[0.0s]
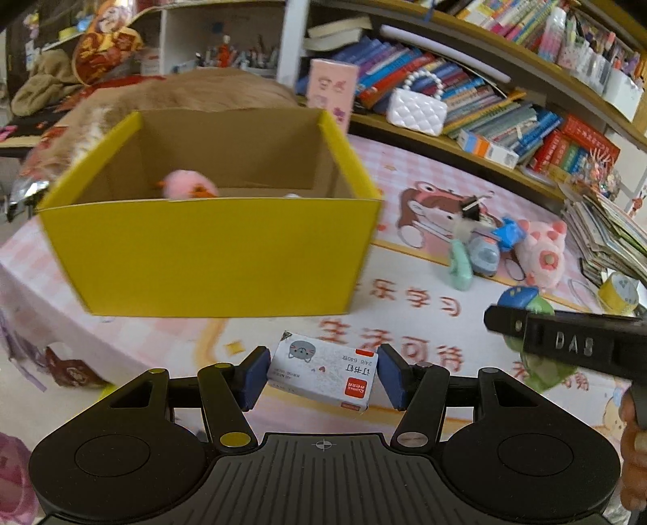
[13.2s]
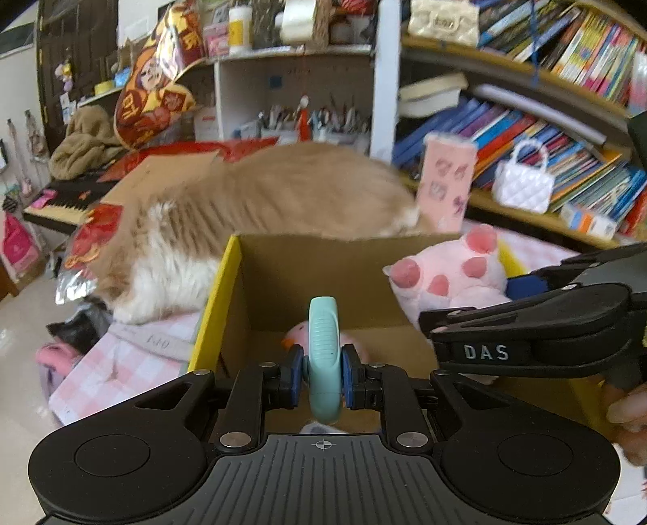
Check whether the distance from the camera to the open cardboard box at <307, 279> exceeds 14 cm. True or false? true
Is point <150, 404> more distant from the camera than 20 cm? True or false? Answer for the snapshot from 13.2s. false
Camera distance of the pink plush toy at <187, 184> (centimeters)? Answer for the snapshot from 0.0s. 28.5
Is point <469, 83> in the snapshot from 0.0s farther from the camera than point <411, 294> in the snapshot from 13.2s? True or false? true
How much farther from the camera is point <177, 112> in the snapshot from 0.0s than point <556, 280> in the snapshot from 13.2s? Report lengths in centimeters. 13.5
